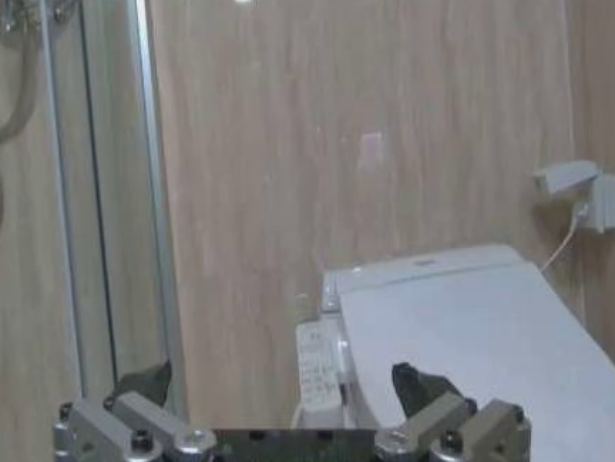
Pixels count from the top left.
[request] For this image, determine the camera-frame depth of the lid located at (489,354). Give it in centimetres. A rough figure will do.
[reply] I'd estimate 76 centimetres.
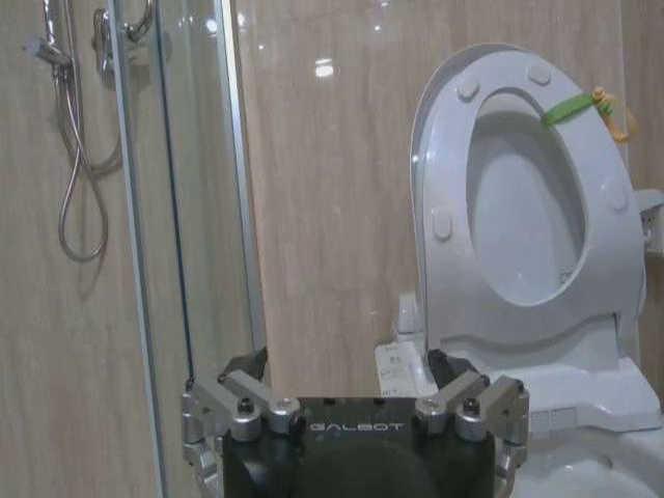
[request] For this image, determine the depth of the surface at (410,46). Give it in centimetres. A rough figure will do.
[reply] I'd estimate 97 centimetres.
